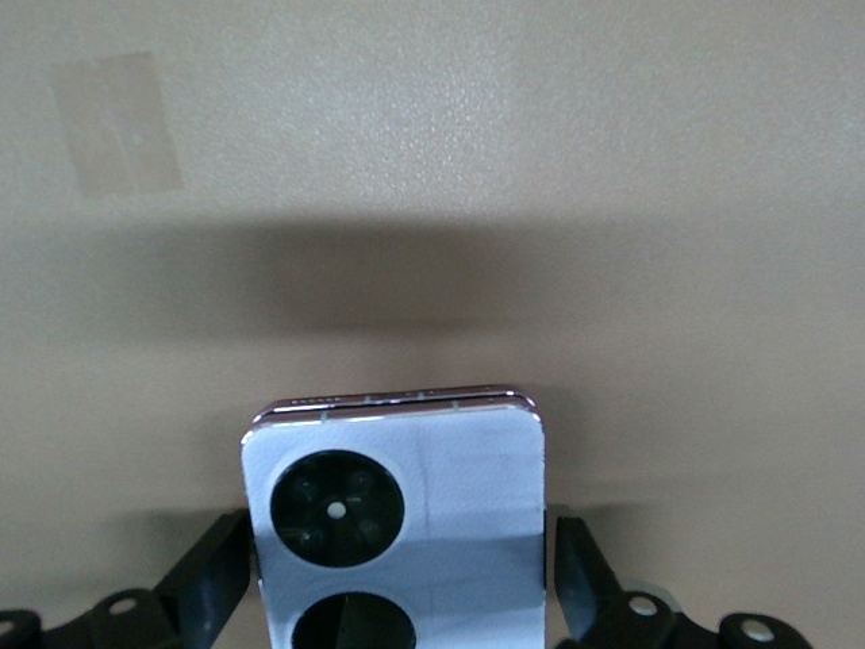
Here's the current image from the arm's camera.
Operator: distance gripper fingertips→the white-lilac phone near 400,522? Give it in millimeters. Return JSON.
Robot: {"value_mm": 37}
